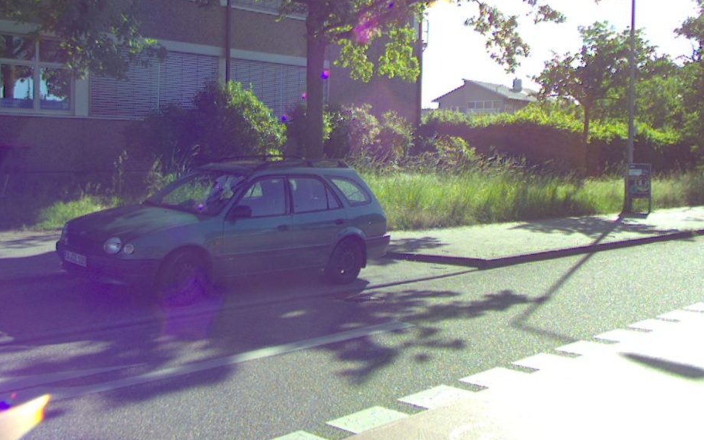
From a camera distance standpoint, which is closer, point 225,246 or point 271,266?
point 225,246

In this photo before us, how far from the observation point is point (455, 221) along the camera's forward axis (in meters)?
16.1

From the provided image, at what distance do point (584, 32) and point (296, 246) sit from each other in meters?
19.4

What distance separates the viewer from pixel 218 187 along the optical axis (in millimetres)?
8834

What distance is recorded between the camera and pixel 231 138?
17.5 metres

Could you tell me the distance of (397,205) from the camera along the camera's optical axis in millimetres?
15851

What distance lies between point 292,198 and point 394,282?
1829mm

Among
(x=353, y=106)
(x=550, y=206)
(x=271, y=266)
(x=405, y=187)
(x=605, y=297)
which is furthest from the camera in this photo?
(x=353, y=106)

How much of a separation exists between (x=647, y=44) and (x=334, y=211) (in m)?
18.9

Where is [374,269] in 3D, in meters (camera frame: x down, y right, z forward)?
(0.62, 0.25, 10.35)

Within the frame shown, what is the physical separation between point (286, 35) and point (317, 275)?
1833 centimetres

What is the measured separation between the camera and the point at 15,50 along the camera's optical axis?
2394cm

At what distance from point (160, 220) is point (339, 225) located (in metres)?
2.40

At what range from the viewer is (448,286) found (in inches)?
376

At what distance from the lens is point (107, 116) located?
2148 cm

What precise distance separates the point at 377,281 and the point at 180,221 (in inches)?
118

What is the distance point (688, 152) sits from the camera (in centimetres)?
3874

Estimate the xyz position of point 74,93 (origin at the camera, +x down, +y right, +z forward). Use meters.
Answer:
(-3.42, -7.89, 20.77)

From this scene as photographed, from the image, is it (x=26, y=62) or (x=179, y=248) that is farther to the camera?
(x=26, y=62)

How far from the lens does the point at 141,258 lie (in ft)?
23.7

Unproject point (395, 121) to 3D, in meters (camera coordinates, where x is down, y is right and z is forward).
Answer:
(-3.89, 1.70, 31.65)

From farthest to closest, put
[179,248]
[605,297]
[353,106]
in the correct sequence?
[353,106] → [605,297] → [179,248]

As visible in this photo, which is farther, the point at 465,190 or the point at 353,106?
the point at 353,106
